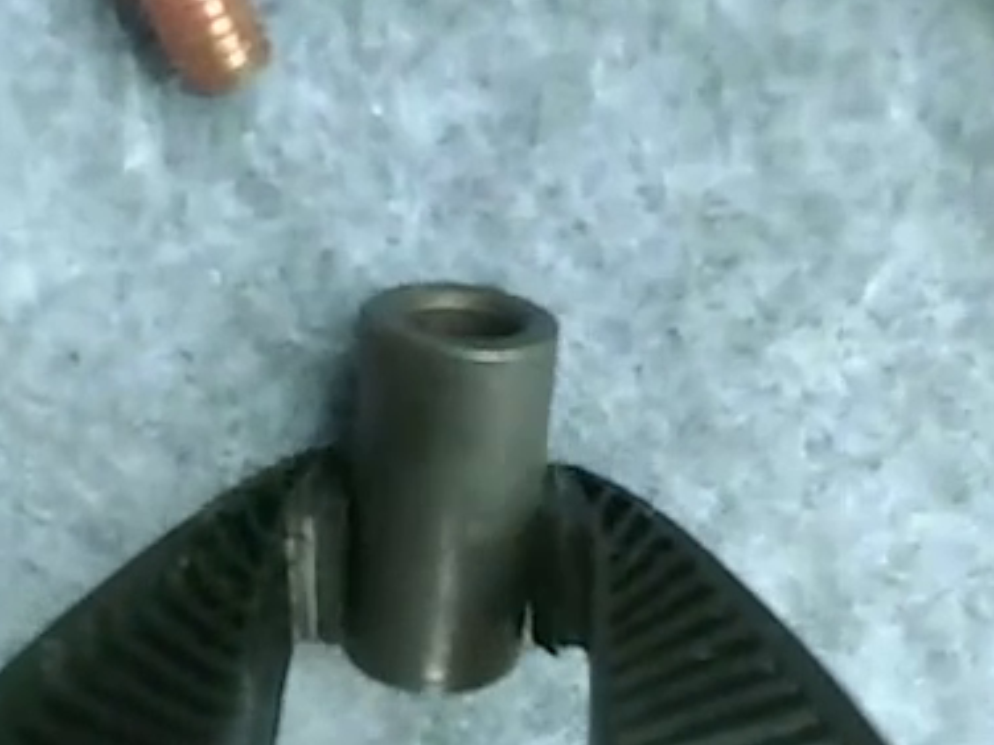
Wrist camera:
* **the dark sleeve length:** 1.5 in
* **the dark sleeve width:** 0.7 in
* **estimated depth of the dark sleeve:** 4.0 in
